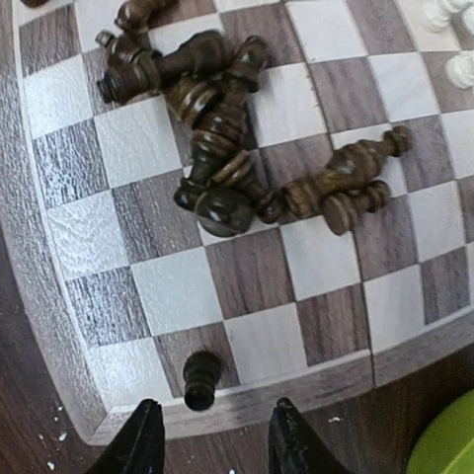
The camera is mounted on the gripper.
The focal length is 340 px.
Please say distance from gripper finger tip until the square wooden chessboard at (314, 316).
approx 2 inches
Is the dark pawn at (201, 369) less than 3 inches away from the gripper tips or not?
yes
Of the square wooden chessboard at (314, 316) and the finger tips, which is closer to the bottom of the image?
the finger tips
